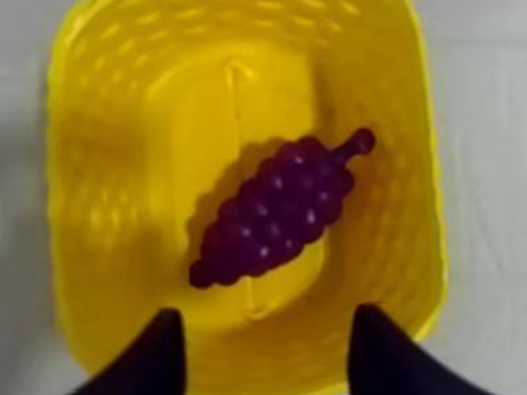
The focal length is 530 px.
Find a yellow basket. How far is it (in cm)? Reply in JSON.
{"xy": [230, 52], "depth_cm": 35.5}
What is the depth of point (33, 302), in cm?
36.6
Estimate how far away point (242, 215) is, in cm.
30.7
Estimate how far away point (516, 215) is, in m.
0.353
